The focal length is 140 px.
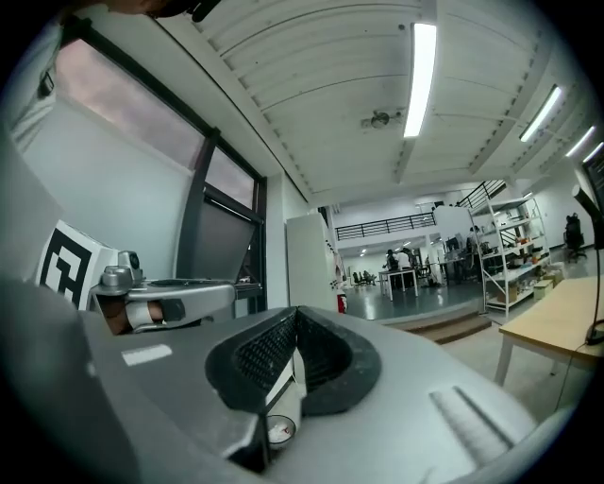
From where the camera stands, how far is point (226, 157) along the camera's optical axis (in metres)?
1.34

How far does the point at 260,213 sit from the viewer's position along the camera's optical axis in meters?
1.73

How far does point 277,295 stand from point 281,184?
52.05 inches

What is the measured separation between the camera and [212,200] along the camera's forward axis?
105.1cm

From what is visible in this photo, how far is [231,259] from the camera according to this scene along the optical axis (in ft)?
4.29

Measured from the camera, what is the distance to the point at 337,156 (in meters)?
1.90

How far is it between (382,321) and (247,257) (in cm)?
230.2

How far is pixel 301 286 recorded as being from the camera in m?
1.34

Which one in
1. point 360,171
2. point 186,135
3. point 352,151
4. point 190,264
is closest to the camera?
point 190,264

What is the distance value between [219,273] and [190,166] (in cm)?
94.6

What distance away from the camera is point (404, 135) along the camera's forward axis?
1.13 metres

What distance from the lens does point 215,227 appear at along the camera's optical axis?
1.13 meters

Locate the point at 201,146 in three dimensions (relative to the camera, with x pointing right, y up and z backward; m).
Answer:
(-0.903, 0.829, -1.013)

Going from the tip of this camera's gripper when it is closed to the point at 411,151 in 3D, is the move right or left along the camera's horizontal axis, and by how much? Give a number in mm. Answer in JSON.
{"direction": "right", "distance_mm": 1535}

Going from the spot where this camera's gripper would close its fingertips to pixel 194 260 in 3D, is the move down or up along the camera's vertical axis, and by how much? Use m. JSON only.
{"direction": "down", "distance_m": 0.096}

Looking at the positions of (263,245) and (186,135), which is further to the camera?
(263,245)

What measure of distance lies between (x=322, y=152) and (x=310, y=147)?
20.3cm

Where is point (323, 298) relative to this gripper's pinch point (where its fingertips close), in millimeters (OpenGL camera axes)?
(222, -513, -1151)

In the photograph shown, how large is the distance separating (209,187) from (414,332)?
9.797ft

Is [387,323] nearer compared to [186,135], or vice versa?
[186,135]

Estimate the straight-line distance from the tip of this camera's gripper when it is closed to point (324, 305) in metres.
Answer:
1.29

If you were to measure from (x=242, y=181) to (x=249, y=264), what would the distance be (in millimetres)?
989

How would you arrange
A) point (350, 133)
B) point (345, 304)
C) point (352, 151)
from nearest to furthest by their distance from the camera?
point (350, 133)
point (352, 151)
point (345, 304)

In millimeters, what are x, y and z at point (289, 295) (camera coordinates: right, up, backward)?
(-113, -598, -1404)

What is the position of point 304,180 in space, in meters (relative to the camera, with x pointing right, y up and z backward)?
(0.074, 1.024, -2.421)

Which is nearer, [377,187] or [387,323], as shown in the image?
[387,323]

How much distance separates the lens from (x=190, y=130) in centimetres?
88.0
